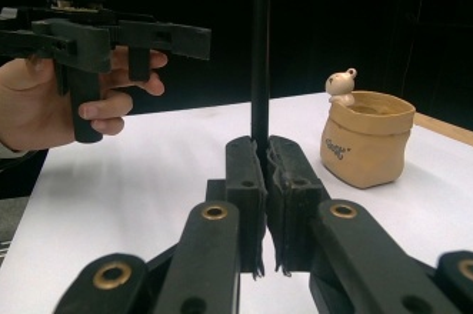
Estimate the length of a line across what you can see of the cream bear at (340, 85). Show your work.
Real span ≈ 2.7 cm
Edges: (339, 101), (342, 73)
Apparent span = √((342 - 339)² + (101 - 73)²) = 28 px
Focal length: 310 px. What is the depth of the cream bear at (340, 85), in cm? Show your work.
Distance = focal length × real span / apparent span = 310 × 2.7 / 28 = 29.9 cm
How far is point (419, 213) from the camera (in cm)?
26.7
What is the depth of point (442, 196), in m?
0.290
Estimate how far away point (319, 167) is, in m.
0.341
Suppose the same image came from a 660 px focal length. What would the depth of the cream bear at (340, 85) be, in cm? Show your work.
Distance = focal length × real span / apparent span = 660 × 2.7 / 28 = 63.6 cm
